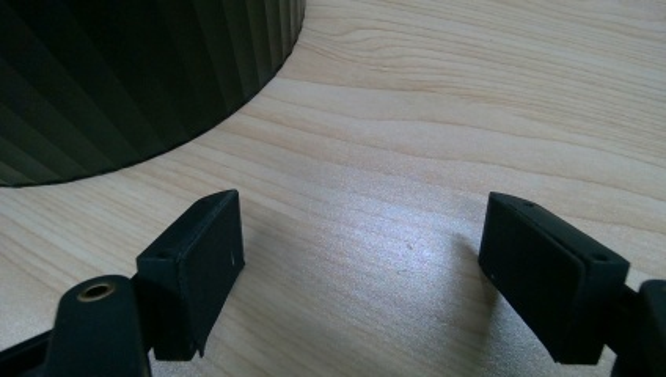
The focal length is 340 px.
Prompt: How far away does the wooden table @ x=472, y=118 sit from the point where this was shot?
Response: It's 5.2 inches away.

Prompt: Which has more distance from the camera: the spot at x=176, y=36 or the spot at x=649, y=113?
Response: The spot at x=649, y=113 is further away.

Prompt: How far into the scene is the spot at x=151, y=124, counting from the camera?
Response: Close to 4.2 inches.

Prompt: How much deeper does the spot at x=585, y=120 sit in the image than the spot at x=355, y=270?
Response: Something like 1.2 inches.

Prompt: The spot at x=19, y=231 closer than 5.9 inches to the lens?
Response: yes

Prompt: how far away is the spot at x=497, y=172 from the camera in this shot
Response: It's about 4.7 inches away.

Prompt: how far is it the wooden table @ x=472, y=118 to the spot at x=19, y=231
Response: Straight line: 6.3 inches.

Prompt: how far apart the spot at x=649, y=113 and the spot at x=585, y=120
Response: About 1.1 inches, straight-line.

